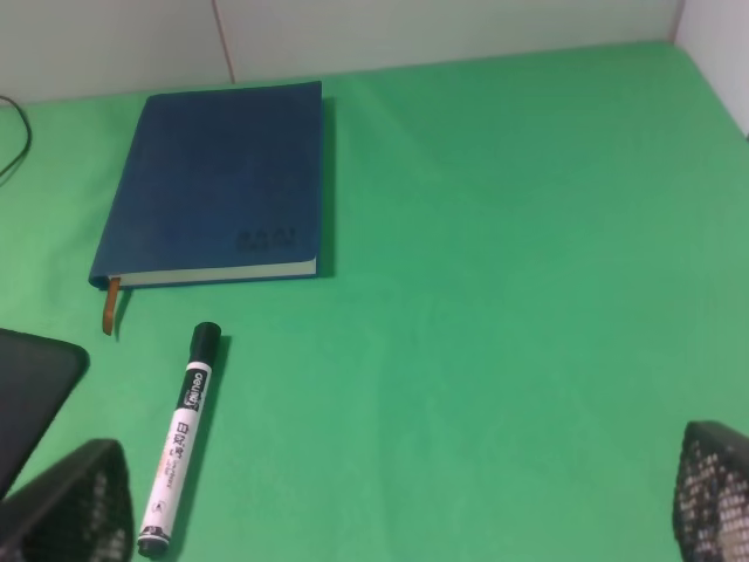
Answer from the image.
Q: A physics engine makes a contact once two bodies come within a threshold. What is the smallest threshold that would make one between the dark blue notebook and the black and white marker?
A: 47 millimetres
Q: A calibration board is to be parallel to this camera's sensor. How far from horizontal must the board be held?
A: 43 deg
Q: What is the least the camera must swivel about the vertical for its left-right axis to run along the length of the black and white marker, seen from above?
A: 88 deg
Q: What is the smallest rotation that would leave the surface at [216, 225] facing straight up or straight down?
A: 1 deg
